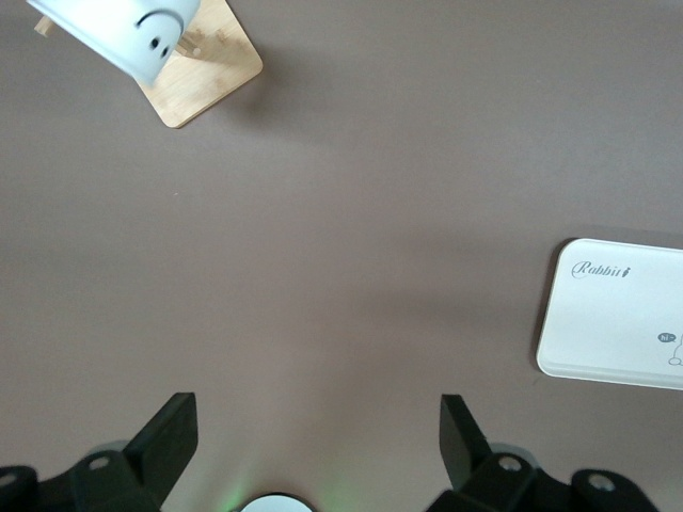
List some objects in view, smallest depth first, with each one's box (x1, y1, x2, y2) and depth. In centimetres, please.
1. white round object: [28, 0, 201, 84]; 30.2 cm
2. white rectangular box: [537, 239, 683, 389]; 63.2 cm

